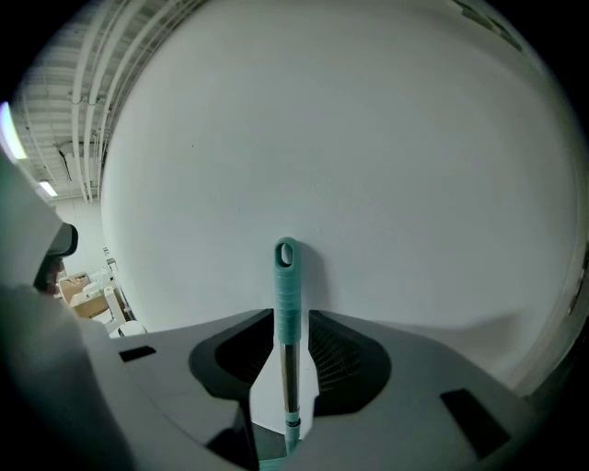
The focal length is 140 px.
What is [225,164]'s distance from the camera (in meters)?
0.134

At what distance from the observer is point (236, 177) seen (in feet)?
0.432

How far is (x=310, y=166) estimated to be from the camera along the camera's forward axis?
0.107 metres

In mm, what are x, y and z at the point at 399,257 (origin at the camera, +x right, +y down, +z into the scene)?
(85, 15, 95)

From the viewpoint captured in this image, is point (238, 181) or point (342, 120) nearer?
point (342, 120)

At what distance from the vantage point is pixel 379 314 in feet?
0.342

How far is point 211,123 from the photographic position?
0.133 metres

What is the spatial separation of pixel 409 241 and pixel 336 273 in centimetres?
6.5

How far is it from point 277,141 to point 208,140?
0.103m

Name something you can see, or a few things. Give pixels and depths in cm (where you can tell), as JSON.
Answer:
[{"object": "mop", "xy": [286, 284]}, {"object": "wall", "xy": [386, 139], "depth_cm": 8.4}]

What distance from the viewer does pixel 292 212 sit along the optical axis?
11.9 centimetres

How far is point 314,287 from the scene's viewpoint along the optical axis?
0.117 meters

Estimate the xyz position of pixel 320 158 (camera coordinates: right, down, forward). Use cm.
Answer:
(2.2, -6.5, 10.3)

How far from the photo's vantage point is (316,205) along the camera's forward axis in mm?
112

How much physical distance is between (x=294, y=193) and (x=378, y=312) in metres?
0.130

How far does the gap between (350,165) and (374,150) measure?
0.023m

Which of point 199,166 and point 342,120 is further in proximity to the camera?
point 199,166
